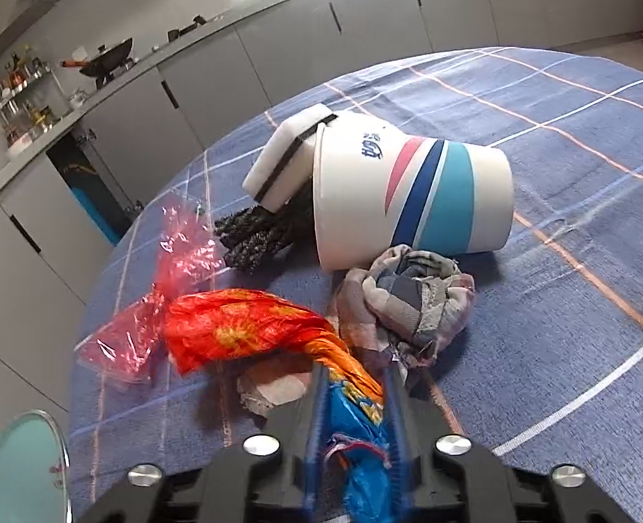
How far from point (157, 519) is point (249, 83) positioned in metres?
1.796

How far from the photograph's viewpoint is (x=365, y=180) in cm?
15.3

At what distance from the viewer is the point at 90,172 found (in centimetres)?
160.3

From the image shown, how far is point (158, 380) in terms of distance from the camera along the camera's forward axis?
0.649ft

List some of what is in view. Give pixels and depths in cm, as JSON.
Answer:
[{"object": "big paper cup", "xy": [408, 195], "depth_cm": 15.3}, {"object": "crumpled grey cloth", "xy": [408, 301], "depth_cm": 13.5}, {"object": "blue checked tablecloth", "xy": [630, 368], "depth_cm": 10.4}, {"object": "white sponge", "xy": [286, 158], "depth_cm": 20.3}, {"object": "pink plastic wrapper", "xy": [168, 281], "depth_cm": 22.3}, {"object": "dark scrubber", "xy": [260, 239], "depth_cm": 22.5}]

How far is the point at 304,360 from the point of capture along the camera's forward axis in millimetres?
155

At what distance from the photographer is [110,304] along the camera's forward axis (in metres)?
0.283

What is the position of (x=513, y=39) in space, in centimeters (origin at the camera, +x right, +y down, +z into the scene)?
(106.3, -129.4, 171.1)

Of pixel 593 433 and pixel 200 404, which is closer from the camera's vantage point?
pixel 593 433

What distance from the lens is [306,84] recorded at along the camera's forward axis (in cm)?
167.0

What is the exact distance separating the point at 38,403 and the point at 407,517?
0.997 metres

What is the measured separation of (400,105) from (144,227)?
290mm

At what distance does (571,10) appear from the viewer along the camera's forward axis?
1620mm

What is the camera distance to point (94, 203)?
1623mm

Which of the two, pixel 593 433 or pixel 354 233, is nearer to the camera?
pixel 593 433

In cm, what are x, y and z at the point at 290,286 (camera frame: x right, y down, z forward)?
(-1.8, 1.4, 22.4)

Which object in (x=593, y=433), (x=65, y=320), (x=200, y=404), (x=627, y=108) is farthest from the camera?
(x=65, y=320)

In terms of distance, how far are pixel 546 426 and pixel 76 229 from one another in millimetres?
1468
